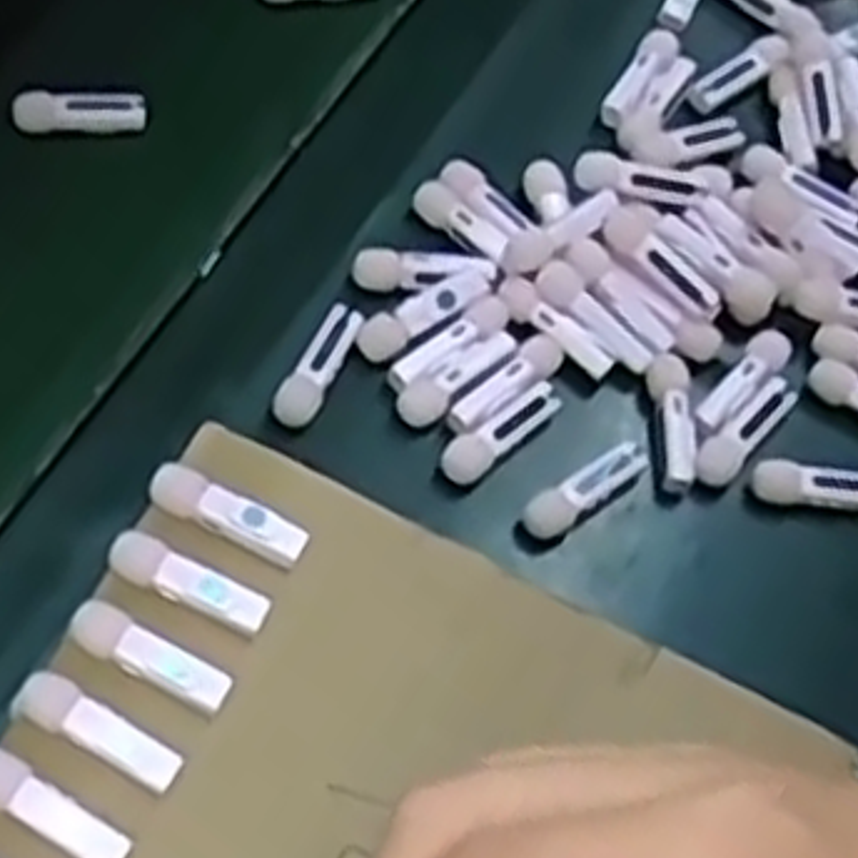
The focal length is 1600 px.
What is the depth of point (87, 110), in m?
0.797
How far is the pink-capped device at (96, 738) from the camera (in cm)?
59.1
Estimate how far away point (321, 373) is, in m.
0.728
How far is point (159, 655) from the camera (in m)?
0.601
